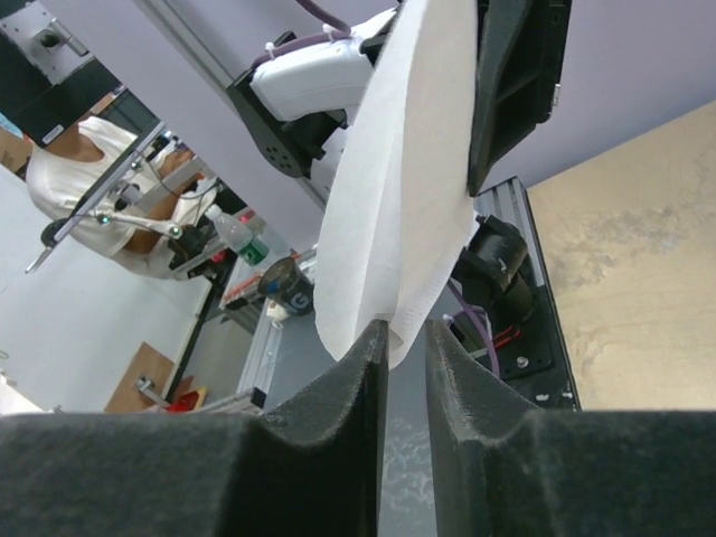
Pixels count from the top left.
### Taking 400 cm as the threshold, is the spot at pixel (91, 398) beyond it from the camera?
no

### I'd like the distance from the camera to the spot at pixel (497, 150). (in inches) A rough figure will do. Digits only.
8

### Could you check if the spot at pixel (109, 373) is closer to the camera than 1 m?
no

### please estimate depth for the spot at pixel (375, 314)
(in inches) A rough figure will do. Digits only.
6

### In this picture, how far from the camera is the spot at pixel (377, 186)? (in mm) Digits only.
143

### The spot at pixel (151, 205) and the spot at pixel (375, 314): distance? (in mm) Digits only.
1128

